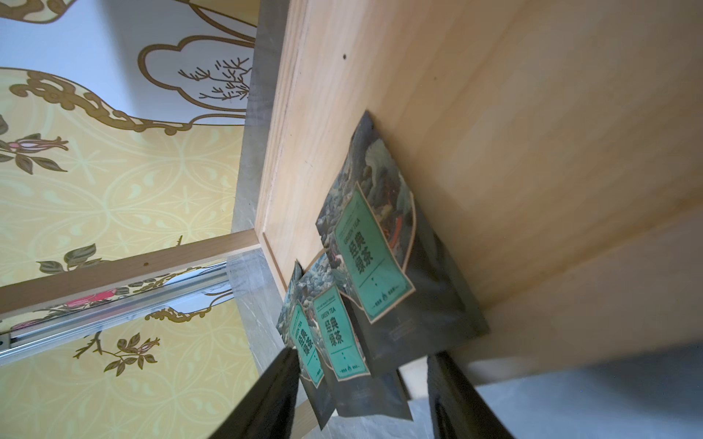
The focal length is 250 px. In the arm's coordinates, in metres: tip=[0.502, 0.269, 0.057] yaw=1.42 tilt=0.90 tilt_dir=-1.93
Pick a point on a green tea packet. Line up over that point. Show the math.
Green tea packet: at (416, 313)
Spot straight below the gripper: (399, 335)
Error right in the picture ≈ 0.008 m
Error up in the picture ≈ 0.014 m
Picture right, in the arm's axes = (cos(yaw), sin(yaw)) = (cos(1.42), sin(1.42)) = (0.150, 0.989)
Picture up, in the arm's axes = (-sin(yaw), cos(yaw)) = (-0.989, 0.150)
Move = error right × picture right + error up × picture up = 0.008 × (0.150, 0.989) + 0.014 × (-0.989, 0.150) = (-0.013, 0.010) m
Goal = tip + move = (0.502, 0.269) + (-0.013, 0.010) = (0.489, 0.279) m
Length of the move = √((-0.013)² + 0.010²) = 0.016 m
Lined up before moving (within 0.02 m)? 0.016 < 0.02, so yes
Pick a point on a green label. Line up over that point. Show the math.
Green label: at (333, 319)
Spot straight below the gripper: (399, 335)
Error right in the picture ≈ -0.055 m
Error up in the picture ≈ -0.027 m, ignoring height (the point only appears above the landing spot because of the viewpoint)
Picture right, in the arm's axes = (cos(yaw), sin(yaw)) = (cos(1.42), sin(1.42)) = (0.150, 0.989)
Picture up, in the arm's axes = (-sin(yaw), cos(yaw)) = (-0.989, 0.150)
Move = error right × picture right + error up × picture up = -0.055 × (0.150, 0.989) + (-0.027) × (-0.989, 0.150) = (0.018, -0.058) m
Goal = tip + move = (0.502, 0.269) + (0.018, -0.058) = (0.520, 0.211) m
Length of the move = √(0.018² + (-0.058)²) = 0.061 m
Lined up before moving (within 0.02 m)? 0.061 ≥ 0.02, so no
